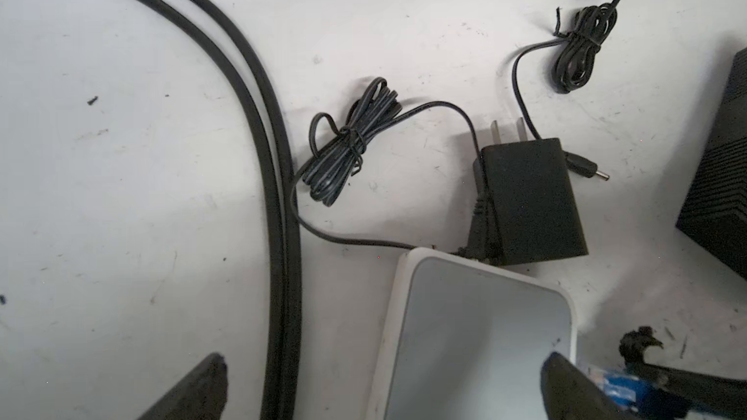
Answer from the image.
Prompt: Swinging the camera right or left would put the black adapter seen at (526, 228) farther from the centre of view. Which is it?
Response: Left

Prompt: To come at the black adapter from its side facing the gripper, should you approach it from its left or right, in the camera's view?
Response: Left

